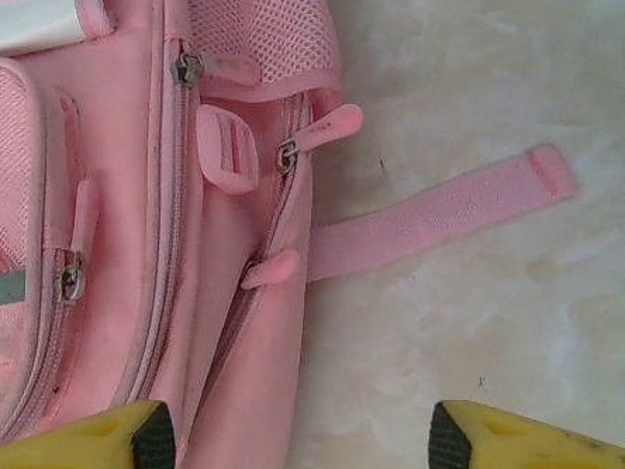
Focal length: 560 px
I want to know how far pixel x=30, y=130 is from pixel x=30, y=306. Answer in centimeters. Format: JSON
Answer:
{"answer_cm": 6.2}
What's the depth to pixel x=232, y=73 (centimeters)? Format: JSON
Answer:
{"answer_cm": 23.2}
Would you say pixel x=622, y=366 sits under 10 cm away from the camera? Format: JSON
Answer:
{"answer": false}
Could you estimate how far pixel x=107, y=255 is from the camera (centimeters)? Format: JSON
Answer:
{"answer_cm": 19.1}
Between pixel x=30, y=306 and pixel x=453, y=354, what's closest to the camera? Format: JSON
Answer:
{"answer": "pixel x=30, y=306"}
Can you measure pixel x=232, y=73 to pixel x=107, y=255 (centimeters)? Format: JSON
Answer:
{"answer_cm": 9.4}
